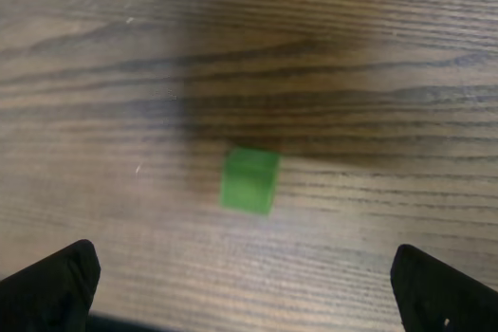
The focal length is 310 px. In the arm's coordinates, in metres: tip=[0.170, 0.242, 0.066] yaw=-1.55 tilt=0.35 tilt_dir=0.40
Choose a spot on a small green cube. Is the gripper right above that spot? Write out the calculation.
Small green cube: pixel (251, 180)
Going straight down, the gripper lands at: (269, 192)
Offset right in the image ≈ -0.009 m
Offset up in the image ≈ 0.005 m
Image right, in the arm's axes = (cos(yaw), sin(yaw)) = (cos(-1.55), sin(-1.55)) = (0.021, -1.000)
Image up, in the arm's axes = (-sin(yaw), cos(yaw)) = (1.000, 0.021)
Move = offset right × image right + offset up × image up = -0.009 × (0.021, -1.000) + 0.005 × (1.000, 0.021) = (0.005, 0.009) m
New position = tip + move = (0.170, 0.242) + (0.005, 0.009) = (0.175, 0.251) m
Distance to move = √(0.005² + 0.009²) = 0.010 m
Lined up (within 0.02 m)? 0.010 < 0.02, so yes
